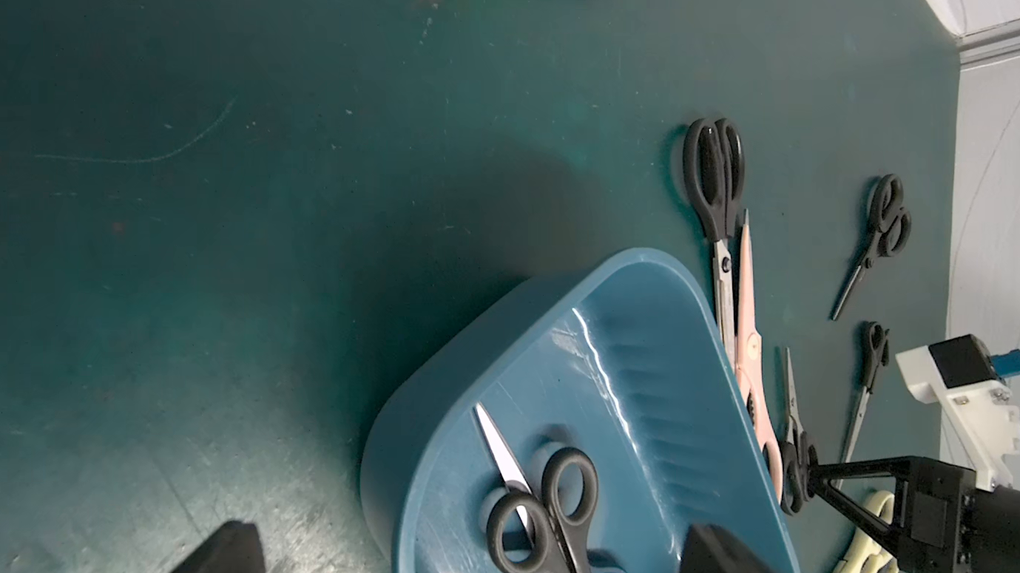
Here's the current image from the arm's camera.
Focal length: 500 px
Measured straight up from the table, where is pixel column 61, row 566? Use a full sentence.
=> Measured up from the table, pixel column 61, row 566 is at 0.0 centimeters.
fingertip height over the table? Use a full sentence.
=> The fingertips are 10.7 centimeters off the table.
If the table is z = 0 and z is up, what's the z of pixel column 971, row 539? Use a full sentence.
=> Measured up from the table, pixel column 971, row 539 is at 9.7 centimeters.
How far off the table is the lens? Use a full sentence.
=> The camera is 18.8 centimeters above the table.
